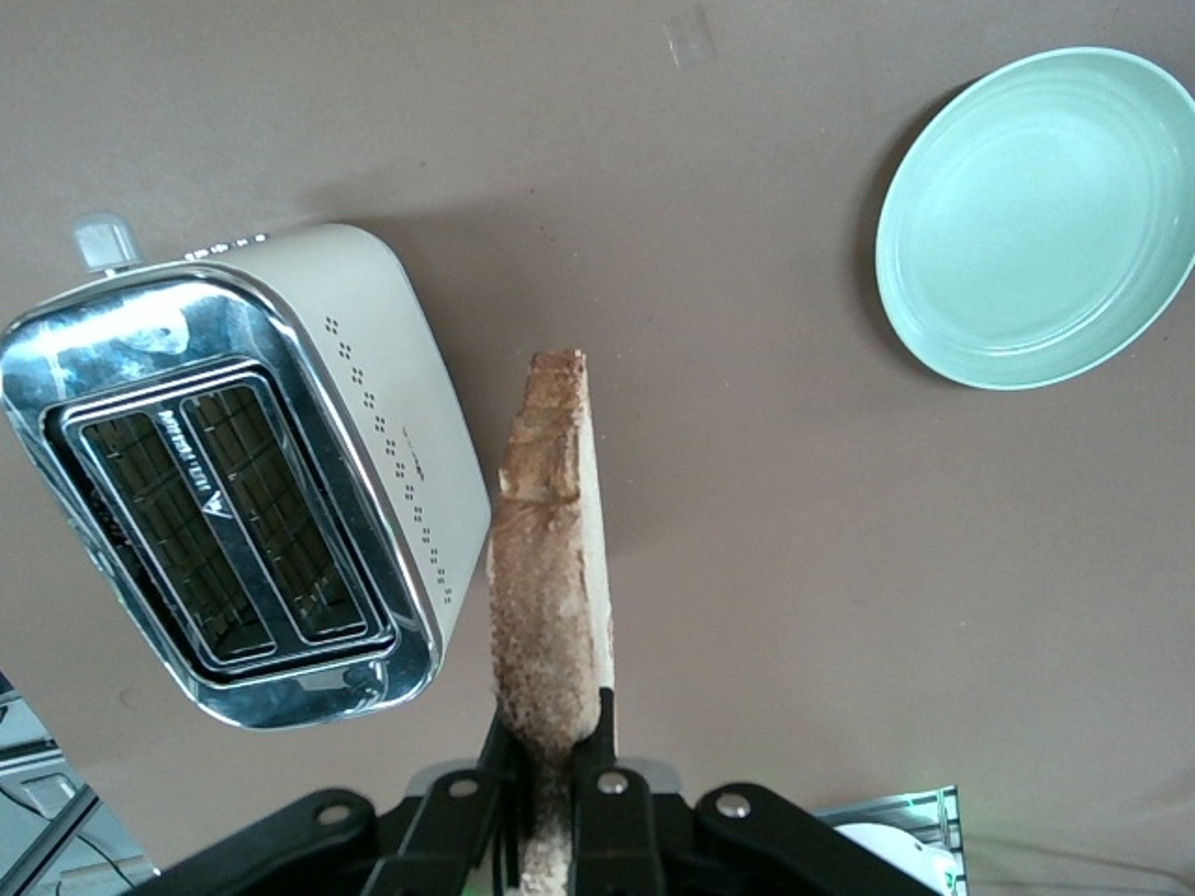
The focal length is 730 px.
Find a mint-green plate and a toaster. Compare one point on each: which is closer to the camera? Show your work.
Mint-green plate: at (1035, 241), depth: about 45.7 cm
Toaster: at (238, 420), depth: about 36.4 cm
Comparison: 36.4 < 45.7
Closer to the camera: toaster
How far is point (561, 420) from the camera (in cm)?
14.7
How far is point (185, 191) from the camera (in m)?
0.462
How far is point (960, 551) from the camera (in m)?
0.559
